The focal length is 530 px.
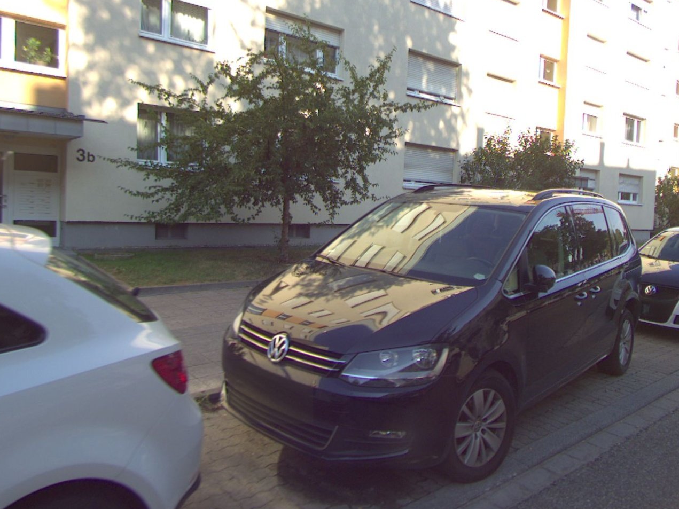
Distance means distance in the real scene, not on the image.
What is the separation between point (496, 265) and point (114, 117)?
33.2 ft

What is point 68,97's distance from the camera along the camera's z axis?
10581 millimetres

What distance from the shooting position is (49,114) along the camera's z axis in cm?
948

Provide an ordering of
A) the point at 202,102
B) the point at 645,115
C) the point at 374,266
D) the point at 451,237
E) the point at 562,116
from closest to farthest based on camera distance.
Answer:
1. the point at 374,266
2. the point at 451,237
3. the point at 202,102
4. the point at 562,116
5. the point at 645,115

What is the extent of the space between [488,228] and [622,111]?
22.2 metres

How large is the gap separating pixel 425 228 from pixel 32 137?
30.4 ft

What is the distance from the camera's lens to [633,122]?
2710 cm

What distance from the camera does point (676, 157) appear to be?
112 feet

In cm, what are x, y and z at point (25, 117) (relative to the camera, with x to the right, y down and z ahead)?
(-552, -233, 922)

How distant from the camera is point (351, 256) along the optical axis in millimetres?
4256

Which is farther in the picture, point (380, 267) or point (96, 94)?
point (96, 94)

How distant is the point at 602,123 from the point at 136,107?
20099 mm

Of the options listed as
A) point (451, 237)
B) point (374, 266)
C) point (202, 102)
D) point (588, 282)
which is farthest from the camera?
point (202, 102)

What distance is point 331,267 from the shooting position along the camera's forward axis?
3.66 metres

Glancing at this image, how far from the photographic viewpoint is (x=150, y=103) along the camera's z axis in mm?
11655

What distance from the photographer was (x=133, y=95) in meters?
11.3

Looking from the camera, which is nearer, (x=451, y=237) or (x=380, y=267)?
(x=380, y=267)

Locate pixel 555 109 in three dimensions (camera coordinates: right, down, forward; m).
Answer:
(8.76, -5.66, 21.23)

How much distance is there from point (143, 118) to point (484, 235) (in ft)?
30.4

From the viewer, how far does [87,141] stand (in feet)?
35.6

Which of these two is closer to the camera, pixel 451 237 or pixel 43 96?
pixel 451 237

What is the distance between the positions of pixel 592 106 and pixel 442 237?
21051 mm

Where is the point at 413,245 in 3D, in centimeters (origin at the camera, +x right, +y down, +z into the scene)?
(73, -9, 521)
